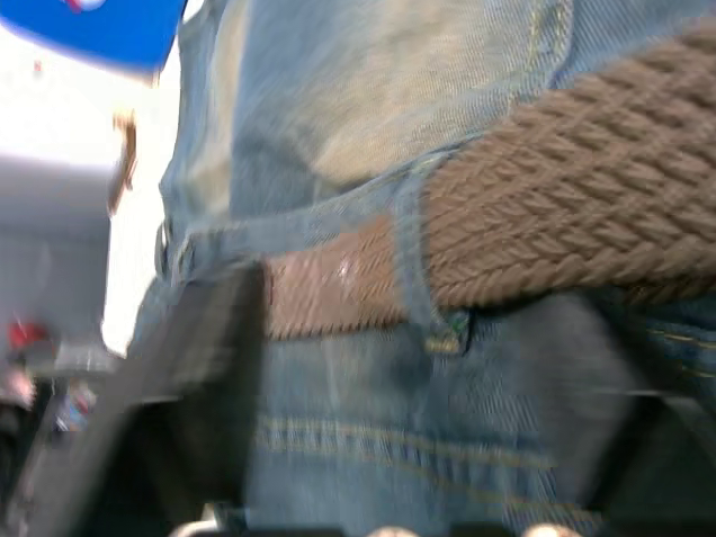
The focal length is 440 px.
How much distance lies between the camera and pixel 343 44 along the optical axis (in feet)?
0.631

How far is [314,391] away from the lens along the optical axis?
0.149 meters

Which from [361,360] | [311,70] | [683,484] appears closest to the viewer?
[683,484]

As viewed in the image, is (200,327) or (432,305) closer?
(200,327)

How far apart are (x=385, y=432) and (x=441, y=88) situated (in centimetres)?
10.8

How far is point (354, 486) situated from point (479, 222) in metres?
0.095

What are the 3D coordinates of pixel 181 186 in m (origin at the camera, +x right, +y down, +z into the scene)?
(-0.148, -0.069, 0.367)

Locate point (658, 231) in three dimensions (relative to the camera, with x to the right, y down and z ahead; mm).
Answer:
(43, -5, 62)

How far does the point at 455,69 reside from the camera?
0.136 metres

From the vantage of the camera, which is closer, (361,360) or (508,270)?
(508,270)

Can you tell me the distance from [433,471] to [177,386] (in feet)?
0.264

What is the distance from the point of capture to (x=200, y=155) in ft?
1.150

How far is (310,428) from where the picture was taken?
0.149 metres

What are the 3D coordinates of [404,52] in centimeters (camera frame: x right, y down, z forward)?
(1.7, -8.0, 16.1)

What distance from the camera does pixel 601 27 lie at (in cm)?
9.9

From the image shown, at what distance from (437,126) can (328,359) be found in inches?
3.21

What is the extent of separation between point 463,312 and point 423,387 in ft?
0.099

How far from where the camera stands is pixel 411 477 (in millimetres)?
119

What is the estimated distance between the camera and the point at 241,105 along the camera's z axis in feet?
0.802

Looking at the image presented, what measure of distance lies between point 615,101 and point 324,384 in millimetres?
115

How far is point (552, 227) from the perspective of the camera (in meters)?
0.069

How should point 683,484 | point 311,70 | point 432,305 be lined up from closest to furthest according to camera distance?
point 683,484 < point 432,305 < point 311,70

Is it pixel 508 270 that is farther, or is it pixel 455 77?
pixel 455 77
